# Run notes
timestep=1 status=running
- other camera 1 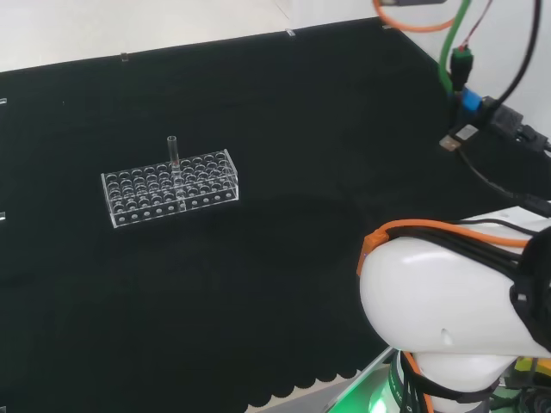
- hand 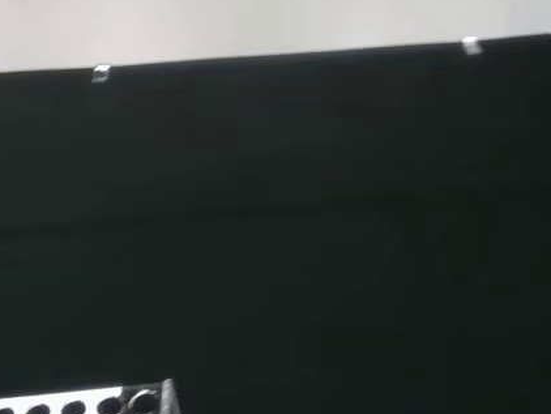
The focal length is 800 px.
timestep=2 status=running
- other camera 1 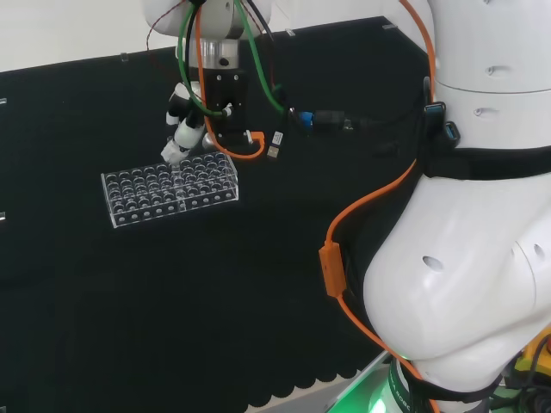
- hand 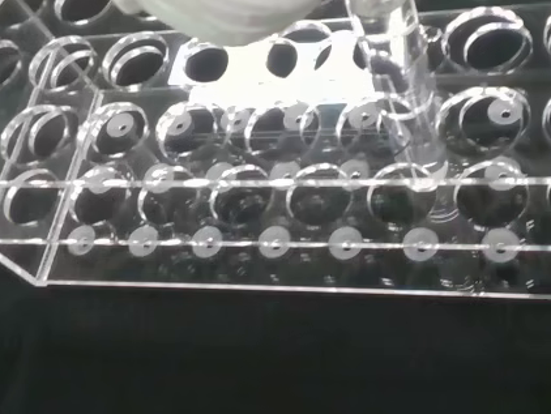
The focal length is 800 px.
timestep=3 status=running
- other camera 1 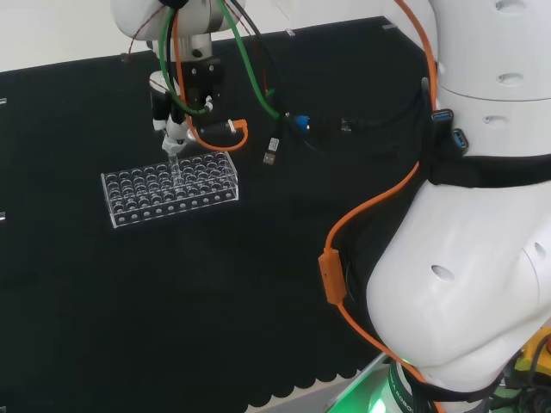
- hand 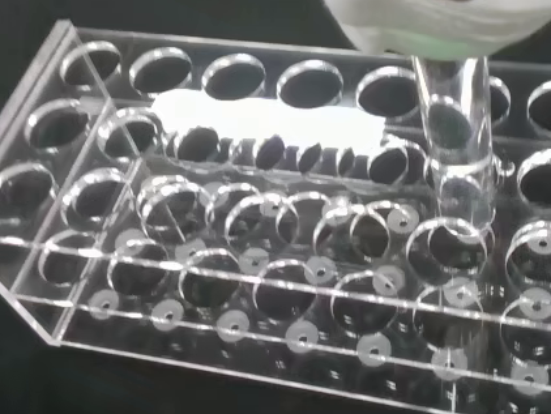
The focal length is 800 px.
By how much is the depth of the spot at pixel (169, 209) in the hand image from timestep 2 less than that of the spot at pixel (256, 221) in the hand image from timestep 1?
532 mm
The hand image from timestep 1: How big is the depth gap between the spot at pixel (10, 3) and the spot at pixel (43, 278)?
1676 mm
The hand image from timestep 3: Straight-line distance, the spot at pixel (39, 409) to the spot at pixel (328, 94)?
137 mm
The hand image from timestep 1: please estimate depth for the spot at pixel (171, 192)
849 mm
